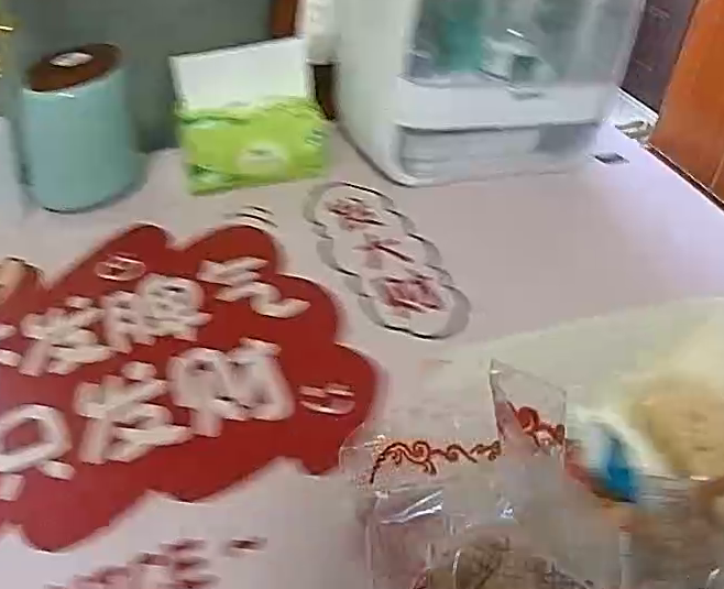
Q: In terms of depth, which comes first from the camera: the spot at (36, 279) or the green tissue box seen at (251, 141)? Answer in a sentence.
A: When the spot at (36, 279) and the green tissue box seen at (251, 141) are compared by distance to the camera, the closer is the spot at (36, 279).
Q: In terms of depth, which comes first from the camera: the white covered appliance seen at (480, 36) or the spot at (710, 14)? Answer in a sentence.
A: When the white covered appliance seen at (480, 36) and the spot at (710, 14) are compared by distance to the camera, the closer is the white covered appliance seen at (480, 36).
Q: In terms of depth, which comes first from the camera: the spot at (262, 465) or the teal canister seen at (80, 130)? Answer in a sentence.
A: When the spot at (262, 465) and the teal canister seen at (80, 130) are compared by distance to the camera, the closer is the spot at (262, 465).
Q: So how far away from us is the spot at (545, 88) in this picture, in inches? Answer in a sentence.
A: In this image, the depth of the spot at (545, 88) is roughly 23.3 in.
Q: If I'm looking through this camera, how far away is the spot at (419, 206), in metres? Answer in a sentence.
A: The camera is separated from the spot at (419, 206) by 0.616 m.
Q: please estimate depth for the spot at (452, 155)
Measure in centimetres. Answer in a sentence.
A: From the viewpoint of this photo, the spot at (452, 155) is 62.9 cm away.
